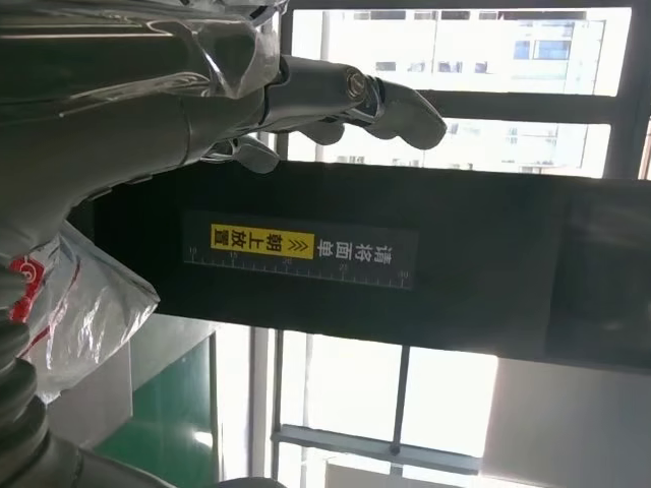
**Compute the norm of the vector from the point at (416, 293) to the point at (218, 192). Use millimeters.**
Around 185 mm.

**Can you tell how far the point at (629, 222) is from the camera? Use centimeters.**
Around 32.1 cm.

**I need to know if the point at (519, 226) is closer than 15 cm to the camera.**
No.

